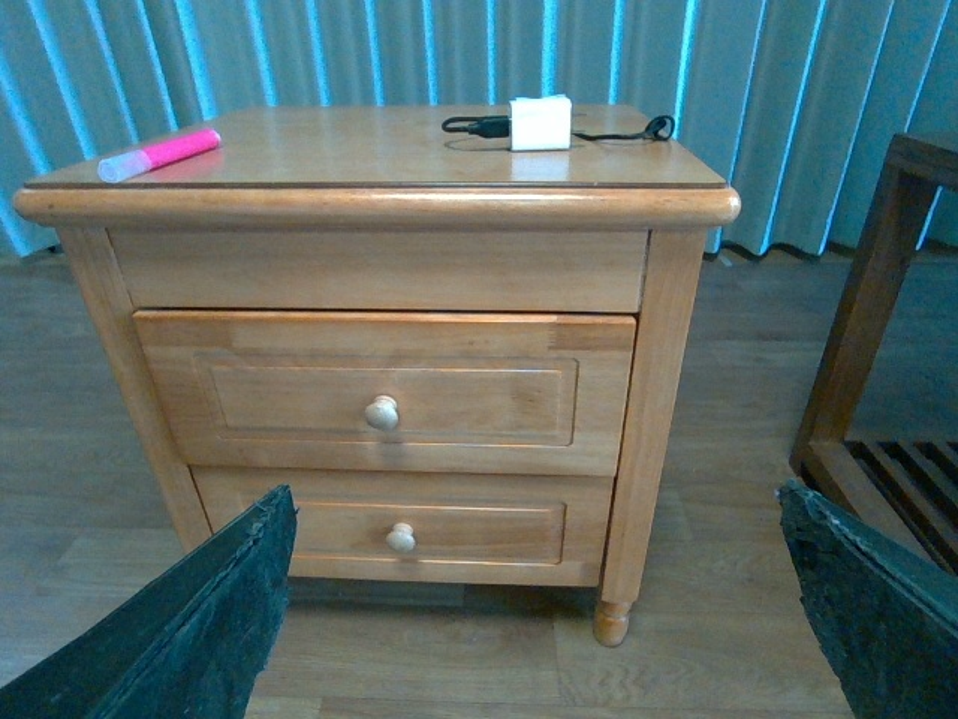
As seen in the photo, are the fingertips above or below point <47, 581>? above
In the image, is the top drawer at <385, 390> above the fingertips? yes
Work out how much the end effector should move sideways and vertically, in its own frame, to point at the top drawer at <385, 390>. left by 8.2 cm, down by 17.5 cm
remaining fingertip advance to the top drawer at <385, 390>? 31.2 cm
